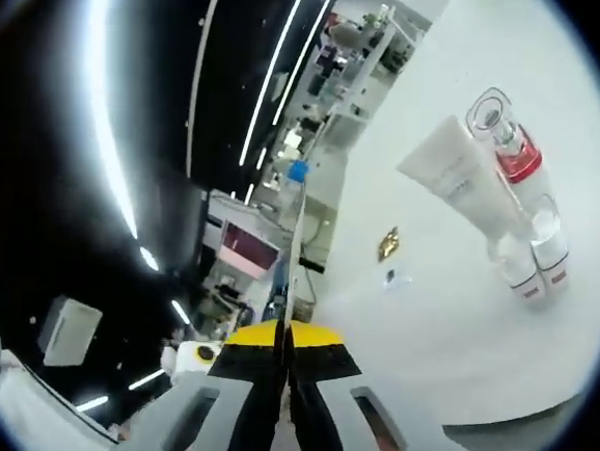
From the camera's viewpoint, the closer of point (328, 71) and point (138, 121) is point (138, 121).
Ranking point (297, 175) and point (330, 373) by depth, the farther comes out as point (297, 175).
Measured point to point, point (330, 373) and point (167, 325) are 4.87m apart.
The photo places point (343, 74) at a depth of 3.37m.
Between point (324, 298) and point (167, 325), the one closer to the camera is point (324, 298).
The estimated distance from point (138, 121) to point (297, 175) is 2.33m.
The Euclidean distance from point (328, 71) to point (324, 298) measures 4.85m.
